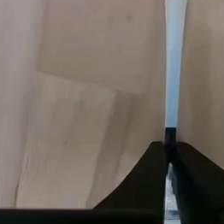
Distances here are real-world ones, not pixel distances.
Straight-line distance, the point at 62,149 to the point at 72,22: 53 mm.
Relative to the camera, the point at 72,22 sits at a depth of 111 mm.
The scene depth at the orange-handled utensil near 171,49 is 102 mm.
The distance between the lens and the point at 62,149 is 121 mm.
